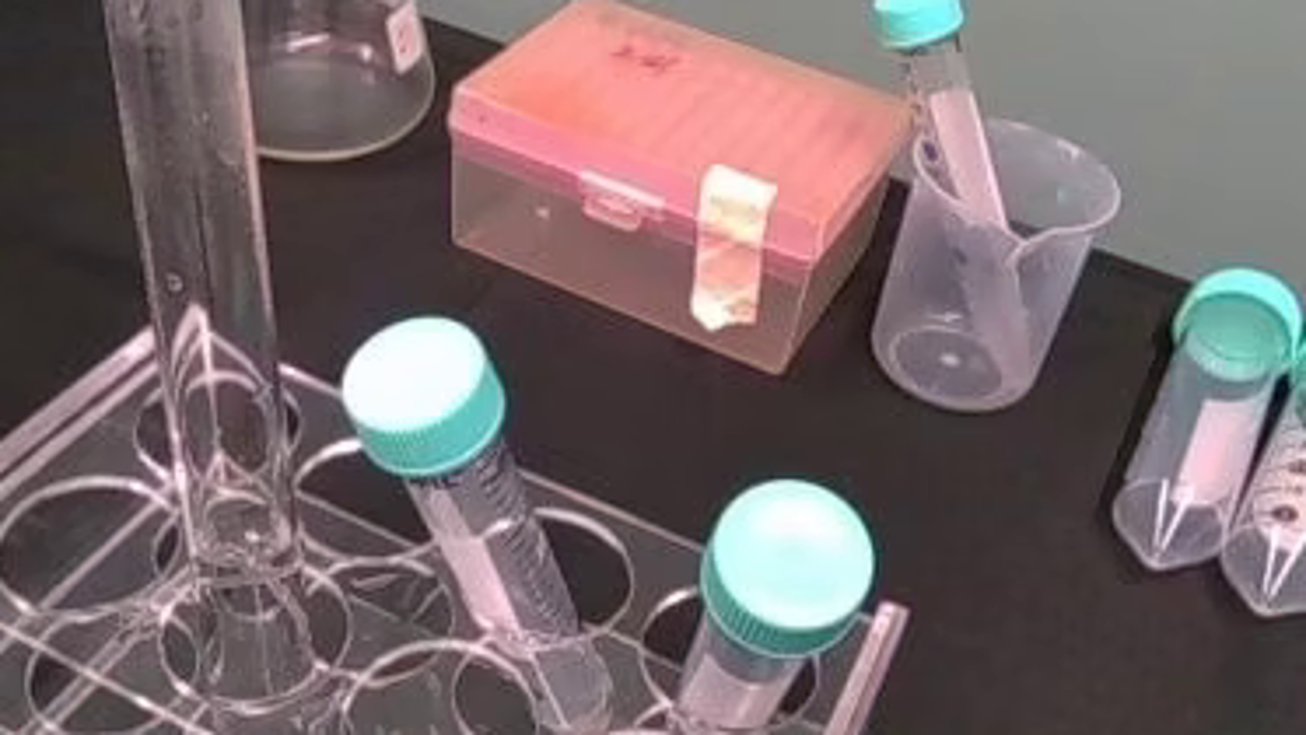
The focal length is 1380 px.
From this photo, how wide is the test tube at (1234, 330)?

I'd say 1.2in.

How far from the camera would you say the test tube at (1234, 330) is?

The test tube at (1234, 330) sits about 16.1in away.

